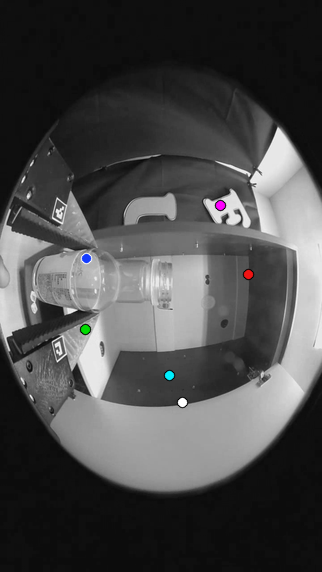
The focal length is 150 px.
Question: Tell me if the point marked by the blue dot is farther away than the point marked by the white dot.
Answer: no

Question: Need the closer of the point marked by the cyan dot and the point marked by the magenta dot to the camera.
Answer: the point marked by the cyan dot

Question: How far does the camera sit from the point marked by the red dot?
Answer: approx. 478 mm

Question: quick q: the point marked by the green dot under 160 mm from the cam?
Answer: yes

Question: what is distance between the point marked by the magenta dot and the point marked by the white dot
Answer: approx. 901 mm

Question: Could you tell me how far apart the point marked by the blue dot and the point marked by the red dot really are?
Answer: approx. 611 mm

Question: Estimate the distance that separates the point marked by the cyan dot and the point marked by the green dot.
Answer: approx. 343 mm

